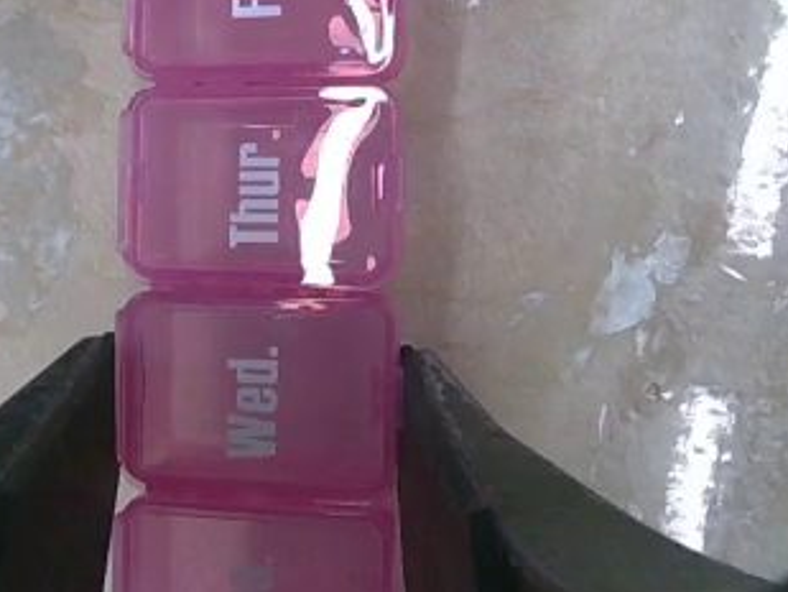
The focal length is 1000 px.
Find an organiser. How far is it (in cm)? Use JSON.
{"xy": [251, 396], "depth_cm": 13.7}
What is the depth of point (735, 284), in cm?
16.2
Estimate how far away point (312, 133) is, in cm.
13.5
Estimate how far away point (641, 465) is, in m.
0.17
